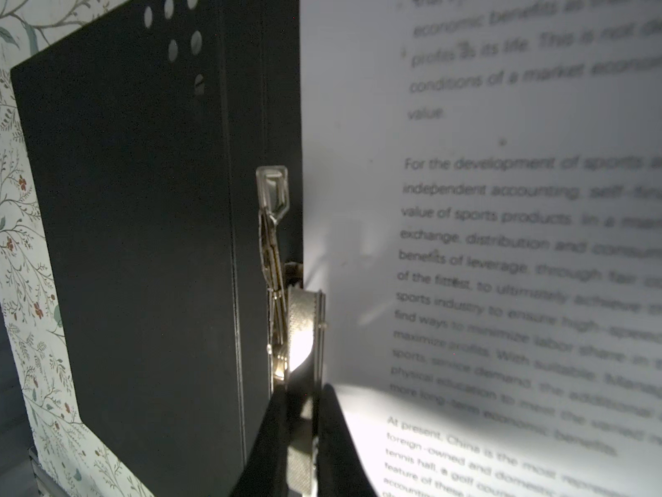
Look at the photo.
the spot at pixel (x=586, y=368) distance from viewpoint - 87 millimeters
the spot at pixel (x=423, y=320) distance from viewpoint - 103 millimeters
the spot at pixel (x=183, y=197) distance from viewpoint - 129 millimeters
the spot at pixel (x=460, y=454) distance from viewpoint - 109 millimeters
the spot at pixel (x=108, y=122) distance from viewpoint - 144 millimeters
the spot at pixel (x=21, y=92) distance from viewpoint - 191 millimeters
